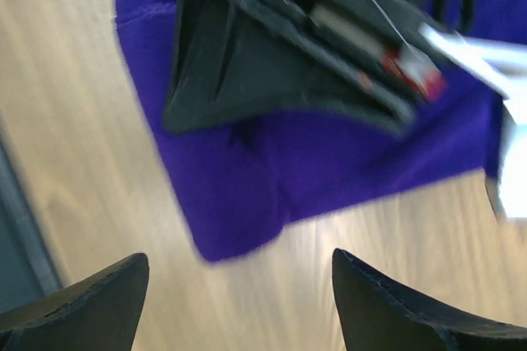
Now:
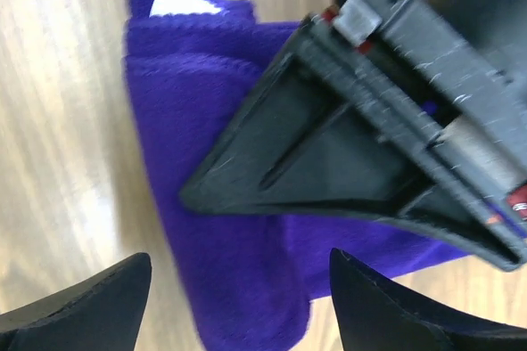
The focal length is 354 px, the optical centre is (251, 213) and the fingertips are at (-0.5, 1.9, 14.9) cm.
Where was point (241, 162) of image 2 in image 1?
[194, 80]
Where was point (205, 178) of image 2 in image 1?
[174, 100]
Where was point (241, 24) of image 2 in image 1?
out of view
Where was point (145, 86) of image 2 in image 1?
[124, 35]
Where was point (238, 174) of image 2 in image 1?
[195, 91]
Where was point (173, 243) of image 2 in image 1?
[165, 161]
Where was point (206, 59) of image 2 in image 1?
[161, 6]
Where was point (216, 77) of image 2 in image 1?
[168, 16]
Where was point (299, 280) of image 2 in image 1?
[272, 183]
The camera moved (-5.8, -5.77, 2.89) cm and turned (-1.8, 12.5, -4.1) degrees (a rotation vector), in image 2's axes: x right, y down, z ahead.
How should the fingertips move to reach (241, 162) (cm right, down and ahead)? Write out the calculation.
Match in image 1: (194, 80)
Lens distortion: small
With the camera's turn undone = (194, 80) rotated by (1.8, -12.5, 4.1) degrees = (120, 52)
Disparity in x = 120 - 241 = -121 px
Pixels from centre = 120 - 251 = -131 px
Depth = (focal length * move right - pixels from centre * move ahead) / disparity = (354 * (-5.8) - (-131) * 2.89) / (-121) = (-2053.2 - (-378.59)) / (-121) = -1674.61 / (-121) = 13.8 cm
Right of the camera = (x - centre x) * depth / focal length = (241 - 251) * 13.8 / 354 = -0.4 cm
Down from the camera = (y - centre y) * depth / focal length = (162 - 213) * 13.8 / 354 = -2.0 cm
Offset = (right, down, depth) - fingertips = (-0.4, -2.0, 13.8) - (-0.5, 1.9, 14.9) = (0.1, -3.9, -1.1) cm
Is that point where the fingertips would close? no
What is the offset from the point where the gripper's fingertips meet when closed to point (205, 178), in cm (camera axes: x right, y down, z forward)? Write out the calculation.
Match in image 1: (174, 100)
Lens distortion: small
With the camera's turn undone = (174, 100) rotated by (1.8, -12.5, 4.1) degrees = (96, 70)
Disparity in x = 96 - 205 = -109 px
Pixels from centre = 96 - 251 = -155 px
Depth = (focal length * move right - pixels from centre * move ahead) / disparity = (354 * (-5.8) - (-155) * 2.89) / (-109) = (-2053.2 - (-447.95)) / (-109) = -1605.25 / (-109) = 14.7 cm
Right of the camera = (x - centre x) * depth / focal length = (205 - 251) * 14.7 / 354 = -1.9 cm
Down from the camera = (y - centre y) * depth / focal length = (178 - 213) * 14.7 / 354 = -1.5 cm
Offset = (right, down, depth) - fingertips = (-1.9, -1.5, 14.7) - (-0.5, 1.9, 14.9) = (-1.4, -3.4, -0.2) cm
Is that point where the fingertips would close? no
